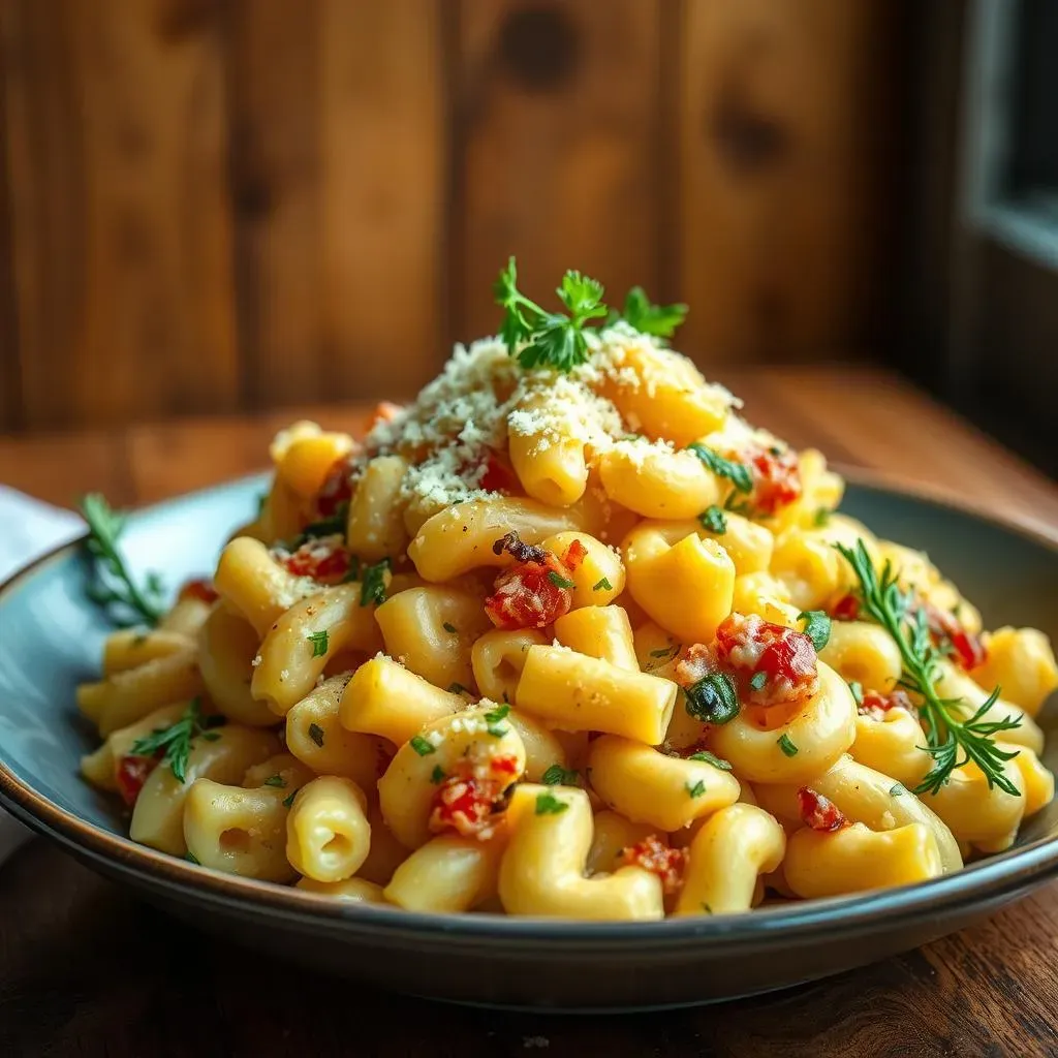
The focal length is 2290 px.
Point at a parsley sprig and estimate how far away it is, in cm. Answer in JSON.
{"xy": [924, 679], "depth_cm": 47.2}
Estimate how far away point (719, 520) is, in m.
0.472
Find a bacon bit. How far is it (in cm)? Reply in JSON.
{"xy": [767, 659], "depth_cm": 44.3}
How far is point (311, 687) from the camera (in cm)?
45.9
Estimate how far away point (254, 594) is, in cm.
47.6
